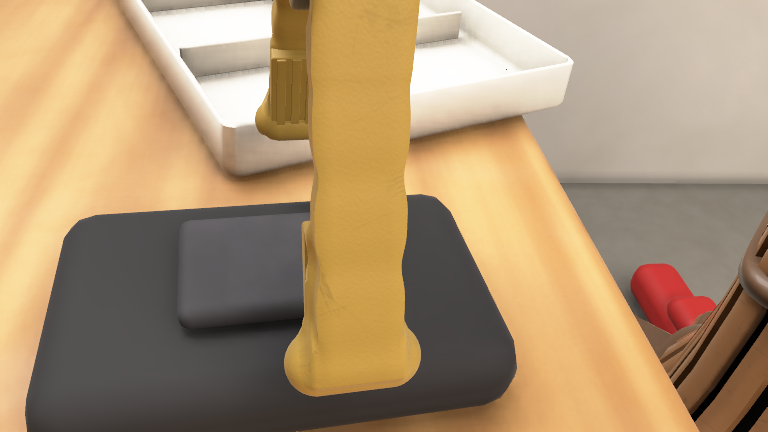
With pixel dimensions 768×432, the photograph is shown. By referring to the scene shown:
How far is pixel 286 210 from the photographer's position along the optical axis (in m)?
0.235

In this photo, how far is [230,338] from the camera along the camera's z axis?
0.186 m

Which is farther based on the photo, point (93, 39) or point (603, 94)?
point (603, 94)

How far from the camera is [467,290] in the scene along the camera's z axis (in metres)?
0.210

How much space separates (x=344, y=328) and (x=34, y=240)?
0.551 ft

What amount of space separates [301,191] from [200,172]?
0.155 feet

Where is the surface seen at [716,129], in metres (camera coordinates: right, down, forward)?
(0.801, -0.208, 1.594)

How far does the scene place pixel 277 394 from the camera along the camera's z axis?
179mm

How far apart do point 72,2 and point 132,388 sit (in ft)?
1.169

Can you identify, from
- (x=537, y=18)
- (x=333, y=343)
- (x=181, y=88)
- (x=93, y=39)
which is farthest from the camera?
(x=537, y=18)

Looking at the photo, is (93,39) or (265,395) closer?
(265,395)

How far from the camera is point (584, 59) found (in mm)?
1438

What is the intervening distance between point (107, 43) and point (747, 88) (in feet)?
5.023

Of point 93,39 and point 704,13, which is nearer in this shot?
point 93,39

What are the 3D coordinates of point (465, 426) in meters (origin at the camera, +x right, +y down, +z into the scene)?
(0.025, 0.065, 0.203)

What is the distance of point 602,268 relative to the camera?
271 mm

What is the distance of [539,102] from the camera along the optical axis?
1.196ft

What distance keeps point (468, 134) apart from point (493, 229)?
0.079 meters

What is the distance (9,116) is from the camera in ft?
1.054

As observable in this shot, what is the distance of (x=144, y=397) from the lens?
0.172 m

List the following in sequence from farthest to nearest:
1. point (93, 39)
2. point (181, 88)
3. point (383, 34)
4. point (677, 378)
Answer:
point (677, 378) → point (93, 39) → point (181, 88) → point (383, 34)

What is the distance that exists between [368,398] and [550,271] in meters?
0.109

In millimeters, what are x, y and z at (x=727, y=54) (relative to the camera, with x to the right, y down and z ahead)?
(764, -359, 1471)
